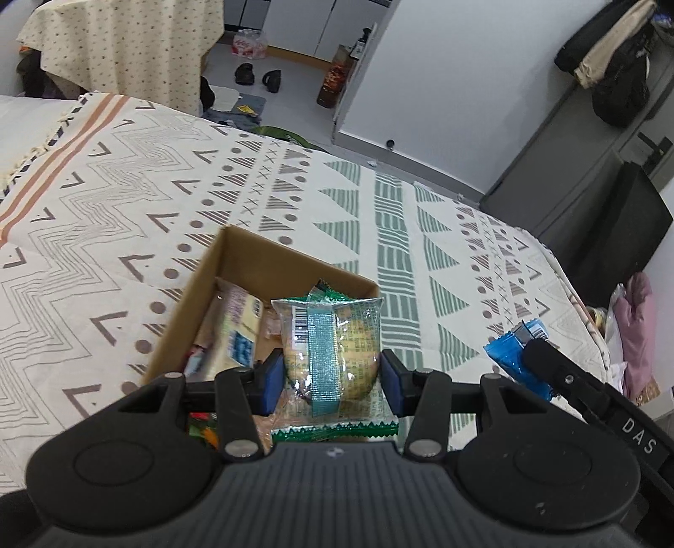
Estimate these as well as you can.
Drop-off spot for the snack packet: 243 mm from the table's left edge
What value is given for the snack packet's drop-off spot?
243 mm

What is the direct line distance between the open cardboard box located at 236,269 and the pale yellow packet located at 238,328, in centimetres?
6.4cm

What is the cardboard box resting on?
It is resting on a table covered with a patterned cloth.

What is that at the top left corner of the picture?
It is a light-coloured cloth with small dots, hanging down in folds.

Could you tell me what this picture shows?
A black robot gripper with blue fingertips holds a clear packaged snack above an open cardboard box on a table with a patterned cloth.

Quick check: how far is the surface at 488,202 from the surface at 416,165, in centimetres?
49.4cm

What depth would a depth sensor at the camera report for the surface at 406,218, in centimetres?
53.5cm

